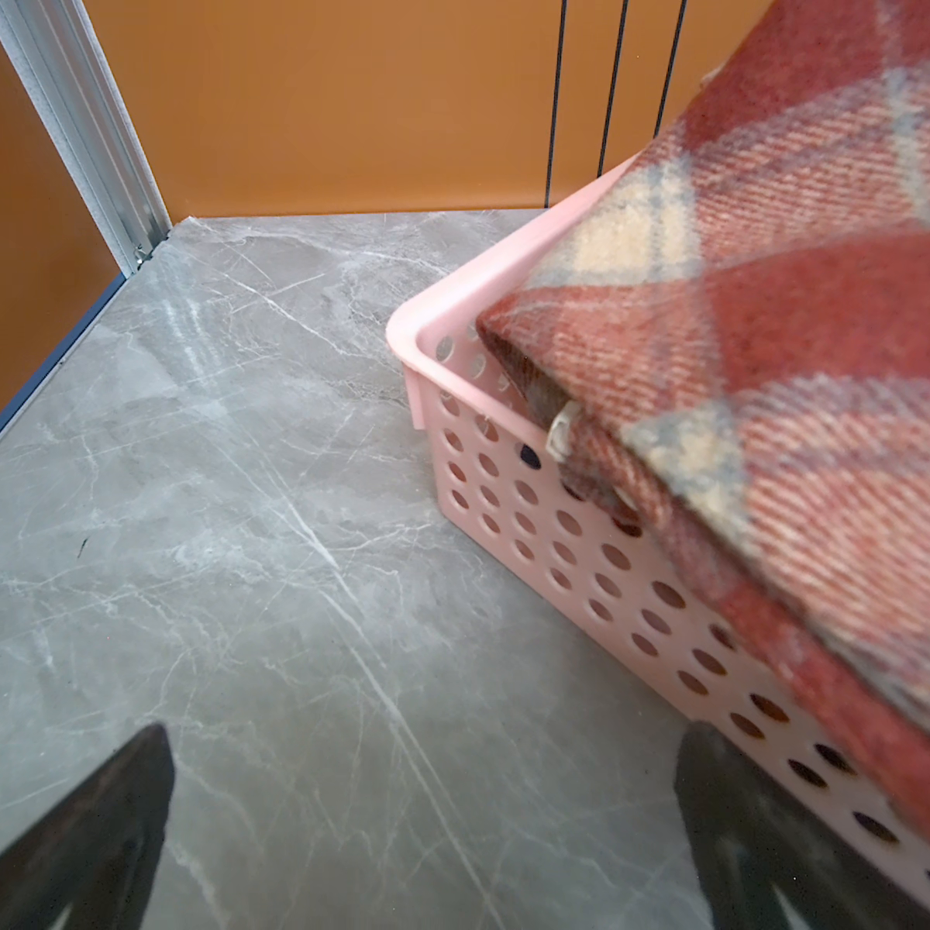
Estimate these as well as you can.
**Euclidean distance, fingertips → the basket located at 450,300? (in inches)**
About 4.8 inches from the basket located at 450,300.

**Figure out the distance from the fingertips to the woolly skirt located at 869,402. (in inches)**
Estimated at 3.4 inches.

